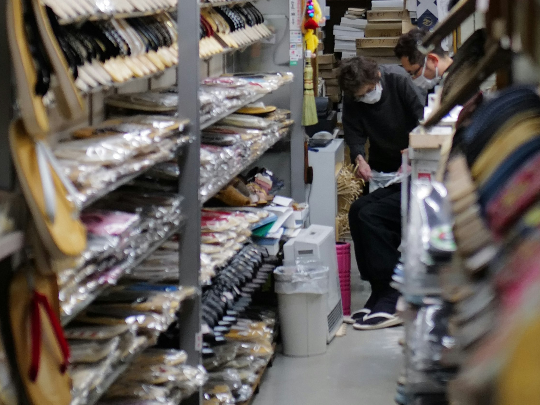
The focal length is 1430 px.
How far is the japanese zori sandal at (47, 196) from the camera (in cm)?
318.2
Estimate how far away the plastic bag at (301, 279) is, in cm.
821.1
